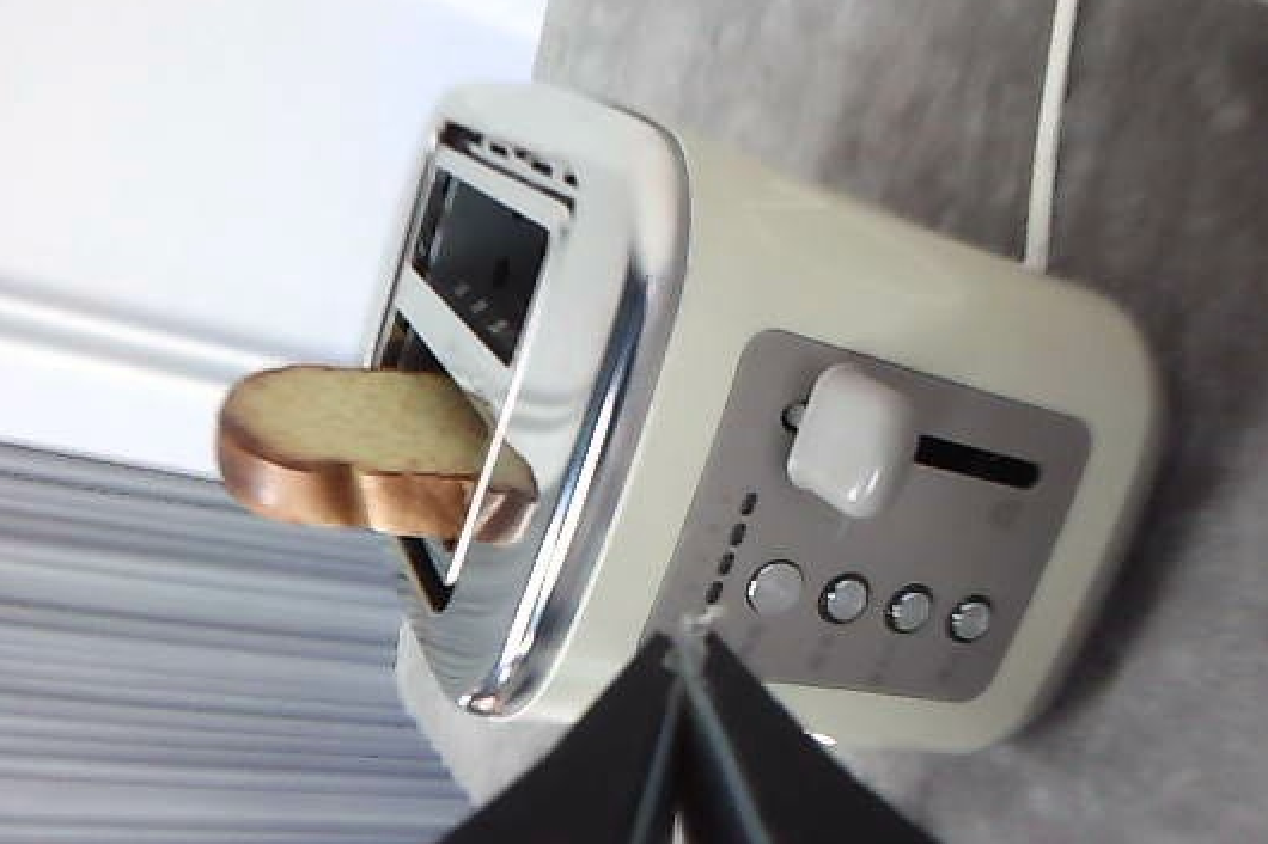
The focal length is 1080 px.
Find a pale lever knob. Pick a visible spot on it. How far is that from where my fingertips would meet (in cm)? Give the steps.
Where the fingertips would meet: pixel (702, 652), depth ≈ 13.4 cm
Pale lever knob: pixel (857, 433), depth ≈ 22.2 cm
Ahead = object depth − fingertip depth = 22.2 − 13.4 = 8.8 cm
Right of the fingertips ≈ 3.2 cm
Down from the fingertips ≈ -2.8 cm
Total distance = √(ahead² + right² + down²) = √(8.8² + 3.2² + (-2.8)²) = 9.8 cm
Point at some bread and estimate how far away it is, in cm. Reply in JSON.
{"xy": [319, 445], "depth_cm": 30.1}
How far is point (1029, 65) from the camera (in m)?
0.397
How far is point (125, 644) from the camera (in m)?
1.464
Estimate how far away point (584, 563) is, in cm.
23.3
